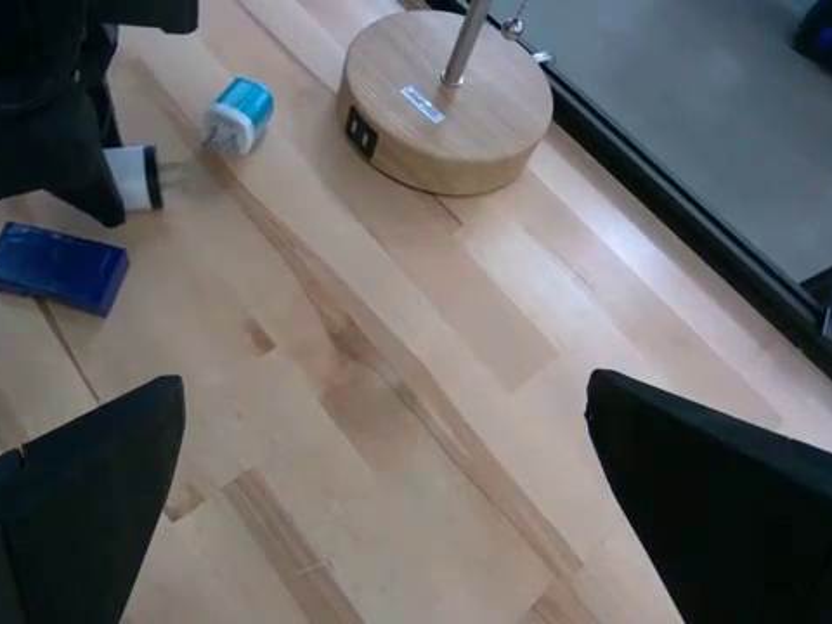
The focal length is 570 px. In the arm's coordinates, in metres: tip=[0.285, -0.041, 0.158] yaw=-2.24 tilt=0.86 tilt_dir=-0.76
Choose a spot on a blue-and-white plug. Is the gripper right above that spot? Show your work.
Blue-and-white plug: at (241, 118)
Where the gripper would land: (326, 527)
Offset right in the image ≈ -0.057 m
Offset up in the image ≈ 0.217 m
Image right, in the arm's axes = (cos(yaw), sin(yaw)) = (cos(-2.24), sin(-2.24)) = (-0.620, -0.784)
Image up, in the arm's axes = (-sin(yaw), cos(yaw)) = (0.784, -0.620)
Move = offset right × image right + offset up × image up = -0.057 × (-0.620, -0.784) + 0.217 × (0.784, -0.620) = (0.205, -0.090) m
New position = tip + move = (0.285, -0.041) + (0.205, -0.090) = (0.490, -0.131) m
Distance to move = √(0.205² + (-0.090)²) = 0.224 m
Lined up (within 0.02 m)? 0.224 ≥ 0.02, so no
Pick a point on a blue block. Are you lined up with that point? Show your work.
Blue block: at (54, 266)
Where the gripper would land: (326, 527)
Offset right in the image ≈ -0.140 m
Offset up in the image ≈ 0.115 m
Image right, in the arm's axes = (cos(yaw), sin(yaw)) = (cos(-2.24), sin(-2.24)) = (-0.620, -0.784)
Image up, in the arm's axes = (-sin(yaw), cos(yaw)) = (0.784, -0.620)
Move = offset right × image right + offset up × image up = -0.140 × (-0.620, -0.784) + 0.115 × (0.784, -0.620) = (0.177, 0.038) m
New position = tip + move = (0.285, -0.041) + (0.177, 0.038) = (0.462, -0.003) m
Distance to move = √(0.177² + 0.038²) = 0.181 m
Lined up (within 0.02 m)? 0.181 ≥ 0.02, so no
